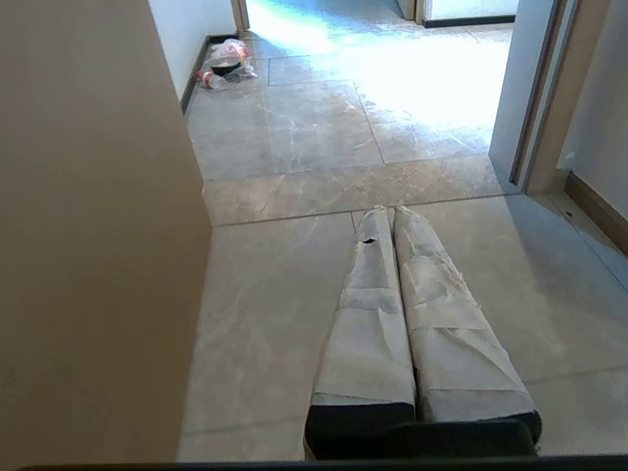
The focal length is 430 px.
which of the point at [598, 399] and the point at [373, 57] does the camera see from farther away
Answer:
point at [373, 57]
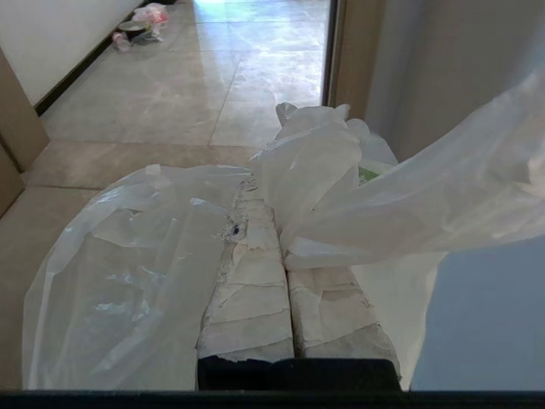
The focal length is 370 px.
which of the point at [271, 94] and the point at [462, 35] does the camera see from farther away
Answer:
point at [271, 94]
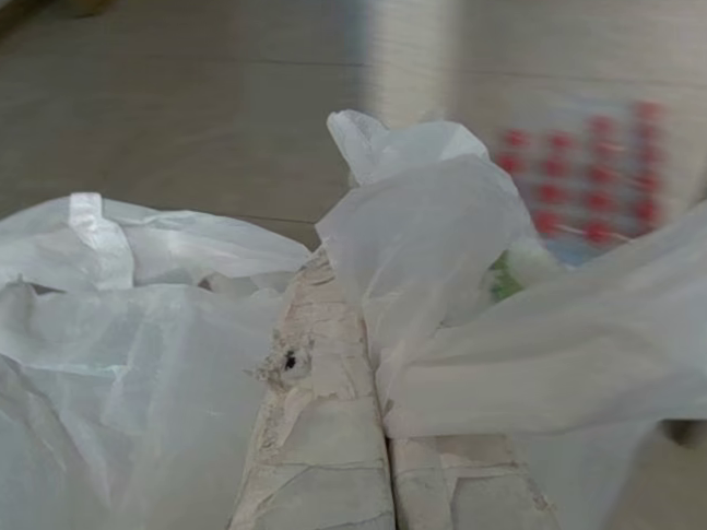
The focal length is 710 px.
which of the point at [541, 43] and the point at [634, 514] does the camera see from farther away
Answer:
point at [541, 43]
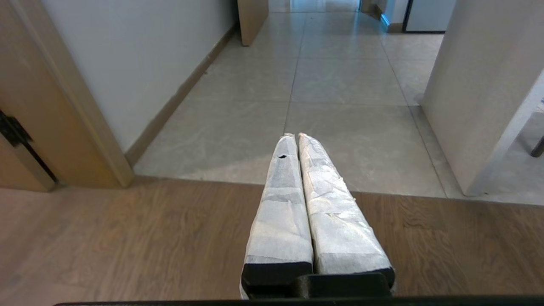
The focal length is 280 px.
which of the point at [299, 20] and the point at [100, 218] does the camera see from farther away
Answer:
point at [299, 20]
